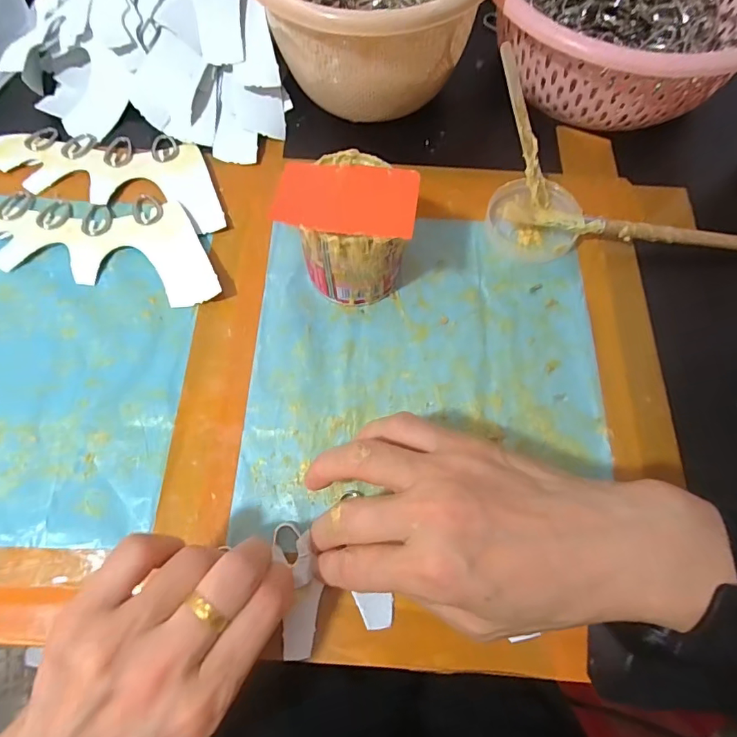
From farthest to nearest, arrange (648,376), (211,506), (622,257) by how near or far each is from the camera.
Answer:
(622,257), (648,376), (211,506)

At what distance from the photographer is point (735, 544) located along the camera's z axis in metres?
0.188

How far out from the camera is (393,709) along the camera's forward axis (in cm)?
39.0

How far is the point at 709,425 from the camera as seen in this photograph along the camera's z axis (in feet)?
1.393

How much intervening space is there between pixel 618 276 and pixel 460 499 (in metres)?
0.223

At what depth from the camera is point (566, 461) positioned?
0.913 ft

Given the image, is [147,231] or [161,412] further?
[147,231]

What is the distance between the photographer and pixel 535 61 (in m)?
0.346

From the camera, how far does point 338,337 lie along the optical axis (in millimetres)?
312

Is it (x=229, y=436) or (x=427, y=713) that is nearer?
(x=229, y=436)

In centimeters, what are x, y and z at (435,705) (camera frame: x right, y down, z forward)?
(5.6, 27.8, 38.6)

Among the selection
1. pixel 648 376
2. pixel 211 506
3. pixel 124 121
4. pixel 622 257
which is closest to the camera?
pixel 211 506

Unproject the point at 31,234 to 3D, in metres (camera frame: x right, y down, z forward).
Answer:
(-0.245, -0.097, 0.341)

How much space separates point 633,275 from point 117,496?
1.188 ft

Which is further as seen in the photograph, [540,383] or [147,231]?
[147,231]

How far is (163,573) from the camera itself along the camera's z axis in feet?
0.662

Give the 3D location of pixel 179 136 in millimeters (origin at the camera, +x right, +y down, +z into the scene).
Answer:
(-153, -189, 380)

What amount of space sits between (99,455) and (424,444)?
19.7 cm

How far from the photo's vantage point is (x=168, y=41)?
37.0 cm

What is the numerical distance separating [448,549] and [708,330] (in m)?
0.357

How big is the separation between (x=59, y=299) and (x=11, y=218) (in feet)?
0.274

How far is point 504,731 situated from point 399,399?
0.927 ft

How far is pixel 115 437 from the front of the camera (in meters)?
0.285
